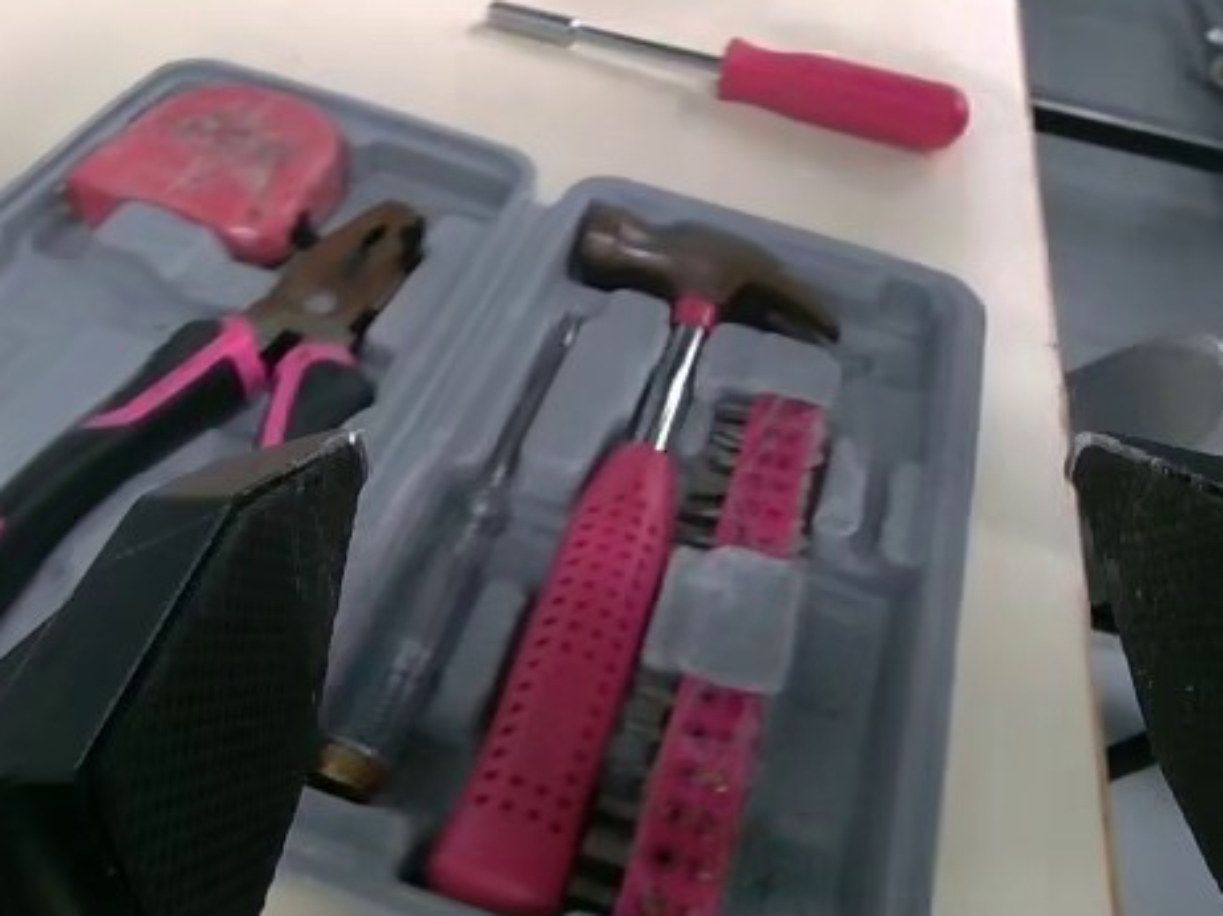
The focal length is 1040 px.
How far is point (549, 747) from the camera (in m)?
0.181
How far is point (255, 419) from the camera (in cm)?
23.0
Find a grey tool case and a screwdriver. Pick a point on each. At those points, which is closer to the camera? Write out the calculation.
Grey tool case: at (3, 311), depth ≈ 24.4 cm
Screwdriver: at (840, 96), depth ≈ 35.6 cm
Comparison: 24.4 < 35.6
Closer: grey tool case
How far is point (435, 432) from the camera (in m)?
0.228
